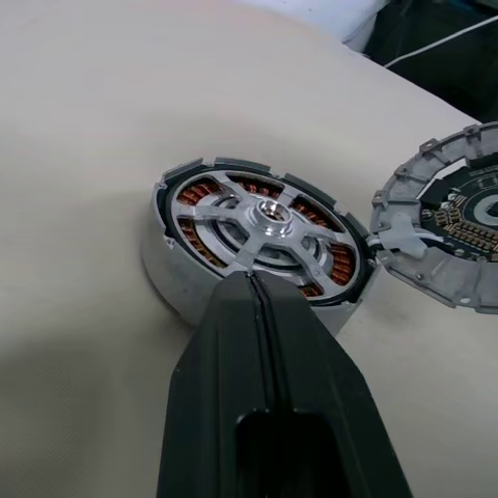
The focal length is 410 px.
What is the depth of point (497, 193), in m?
0.148
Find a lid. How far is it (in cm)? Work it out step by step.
Location: (459, 223)
Edges: (458, 133), (458, 305)
Apparent size = 305 - 133 = 172 px
Real size ~ 6.6 cm
Depth = focal length * real size / apparent size = 410 * 6.6 / 172 = 15.7 cm
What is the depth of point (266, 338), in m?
0.067
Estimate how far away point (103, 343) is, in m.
0.128
